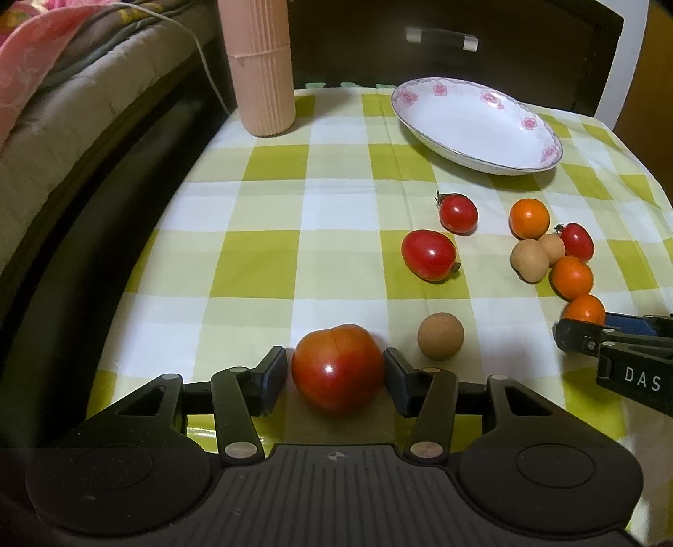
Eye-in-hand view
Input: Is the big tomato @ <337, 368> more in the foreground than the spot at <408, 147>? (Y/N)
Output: Y.
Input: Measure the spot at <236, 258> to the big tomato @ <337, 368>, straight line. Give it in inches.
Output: I get 4.7 inches.
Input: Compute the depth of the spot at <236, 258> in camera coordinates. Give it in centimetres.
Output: 20.7 centimetres.
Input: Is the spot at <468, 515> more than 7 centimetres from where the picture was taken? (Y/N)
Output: N.
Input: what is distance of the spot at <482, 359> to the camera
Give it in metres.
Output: Estimated at 0.167 metres.
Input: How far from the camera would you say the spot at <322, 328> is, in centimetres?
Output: The camera is 18.0 centimetres from the spot at <322, 328>.
